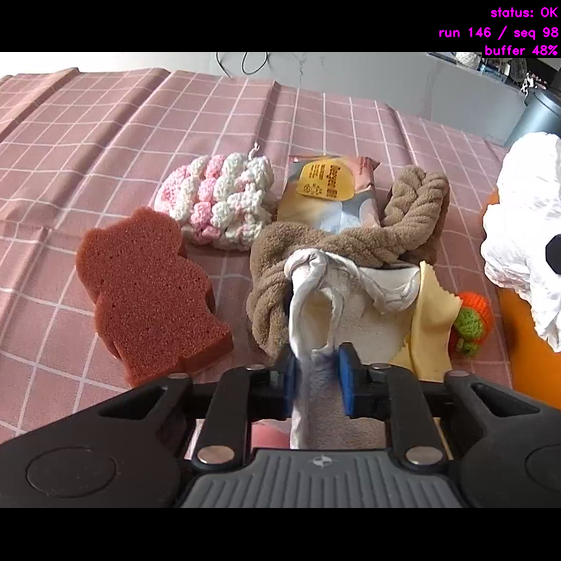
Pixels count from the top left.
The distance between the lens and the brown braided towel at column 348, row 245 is 207 millimeters.
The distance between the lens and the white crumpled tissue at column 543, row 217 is 123 millimeters.
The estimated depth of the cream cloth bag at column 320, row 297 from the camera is 154 millimeters.
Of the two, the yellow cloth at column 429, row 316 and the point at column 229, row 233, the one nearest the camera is the yellow cloth at column 429, row 316.
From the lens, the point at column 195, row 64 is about 1241 millimeters away.
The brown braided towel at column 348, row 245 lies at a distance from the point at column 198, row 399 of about 142 millimeters.
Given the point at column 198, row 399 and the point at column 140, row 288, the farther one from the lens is the point at column 140, row 288.
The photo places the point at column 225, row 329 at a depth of 188 millimeters.
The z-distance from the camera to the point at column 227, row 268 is 251 millimeters.
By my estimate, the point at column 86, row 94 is 388 millimeters from the camera.
